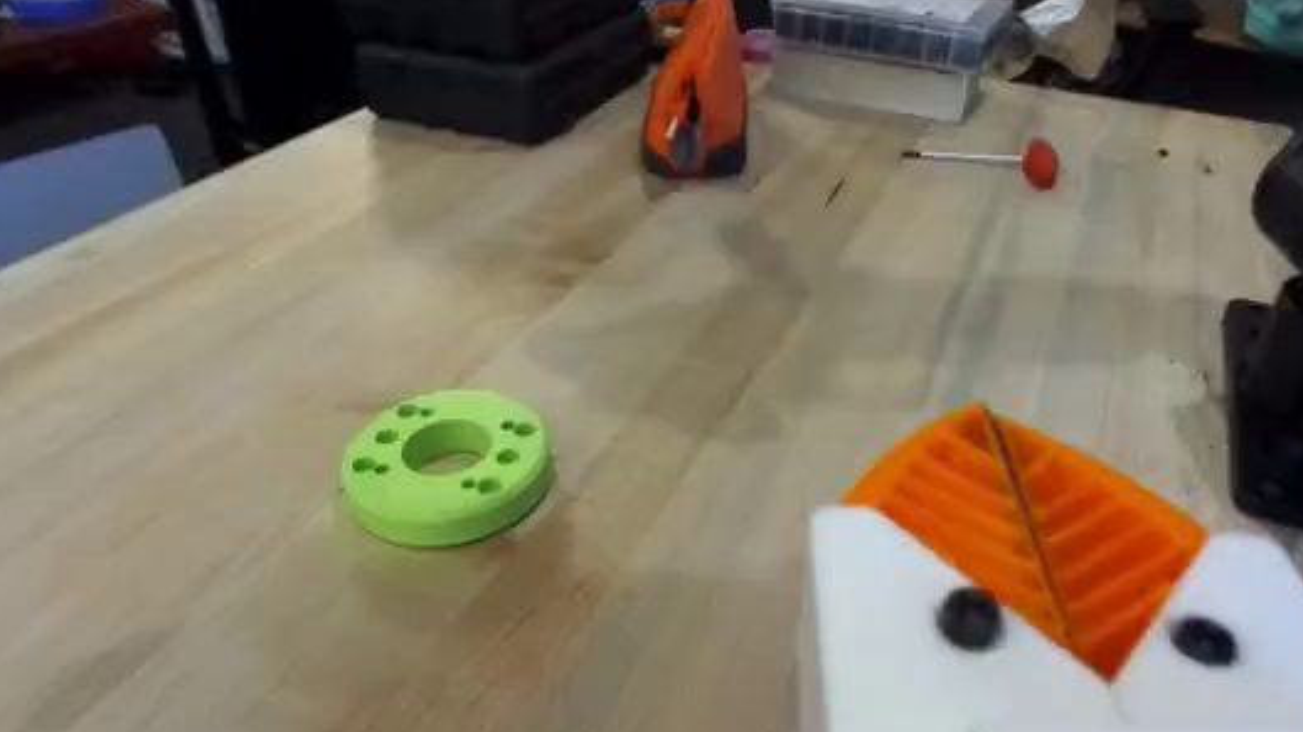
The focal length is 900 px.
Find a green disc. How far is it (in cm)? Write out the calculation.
Location: (444, 476)
Edge pixels: (346, 493), (549, 443)
Apparent size = √((549 − 346)² + (493 − 443)²) = 209 px
Physical size ≈ 8.6 cm
Depth = focal length × physical size ÷ apparent size = 900 × 8.6 ÷ 209 = 37.0 cm
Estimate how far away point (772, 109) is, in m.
0.824
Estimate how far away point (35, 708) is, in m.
0.312
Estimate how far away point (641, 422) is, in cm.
45.2
